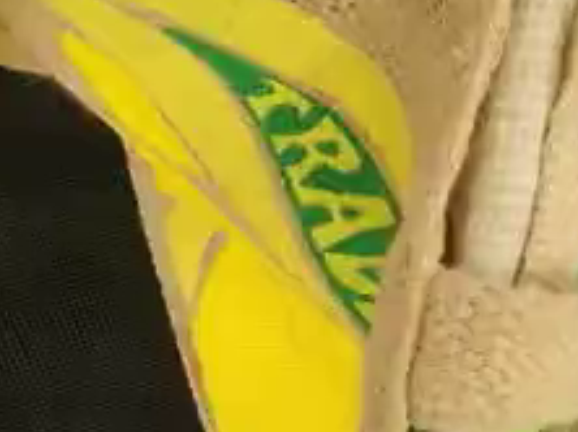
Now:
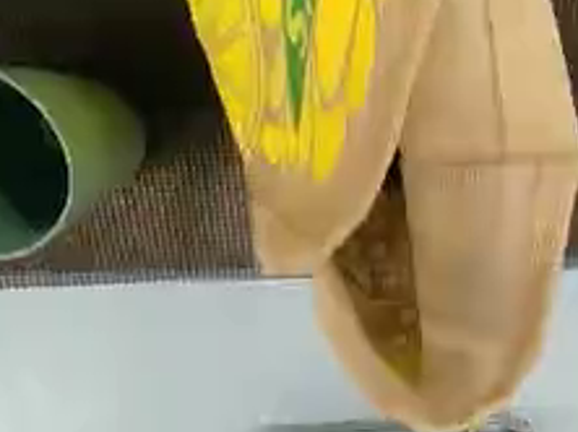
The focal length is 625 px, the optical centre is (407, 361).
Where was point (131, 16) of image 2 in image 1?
out of view
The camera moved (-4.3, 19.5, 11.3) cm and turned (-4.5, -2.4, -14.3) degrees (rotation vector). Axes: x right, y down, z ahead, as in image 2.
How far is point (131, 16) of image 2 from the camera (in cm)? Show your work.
Match in image 1: out of view, so can't triangulate
Estimated depth: about 40.3 cm
